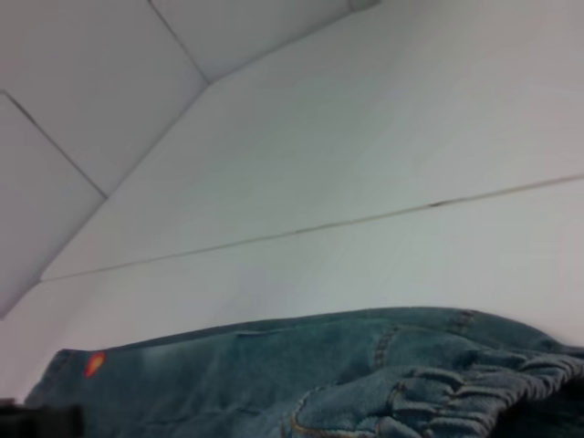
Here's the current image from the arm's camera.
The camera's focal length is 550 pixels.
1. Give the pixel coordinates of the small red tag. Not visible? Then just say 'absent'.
95,362
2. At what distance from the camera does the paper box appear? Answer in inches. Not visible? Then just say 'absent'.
absent
